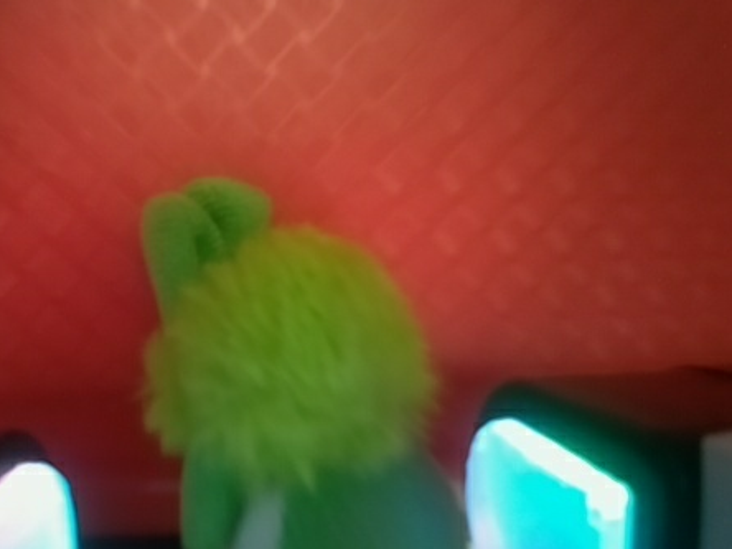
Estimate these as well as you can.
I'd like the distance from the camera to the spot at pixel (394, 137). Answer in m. about 0.094 meters
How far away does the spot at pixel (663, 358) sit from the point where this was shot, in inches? about 4.5 inches
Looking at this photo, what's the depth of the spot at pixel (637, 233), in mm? about 109 millimeters
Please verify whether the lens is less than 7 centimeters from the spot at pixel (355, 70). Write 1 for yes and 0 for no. 0
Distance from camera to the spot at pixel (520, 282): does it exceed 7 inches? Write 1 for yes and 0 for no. 0
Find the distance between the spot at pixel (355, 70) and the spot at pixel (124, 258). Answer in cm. about 5.0 centimeters
